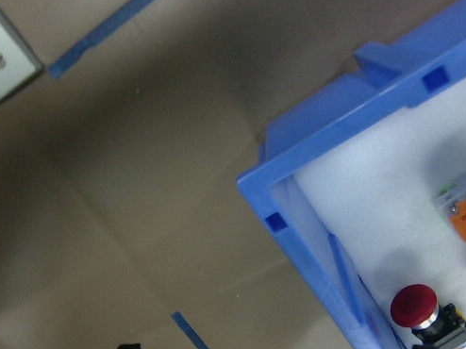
<question>How far off is the red button at pixel (415, 301) from whoever took this picture? Use m. Use a full sentence.</question>
<answer>The red button at pixel (415, 301) has a depth from the camera of 0.350m.</answer>
<question>Quick one: is the red button at pixel (415, 301) under 0.07m wide?</question>
<answer>yes</answer>
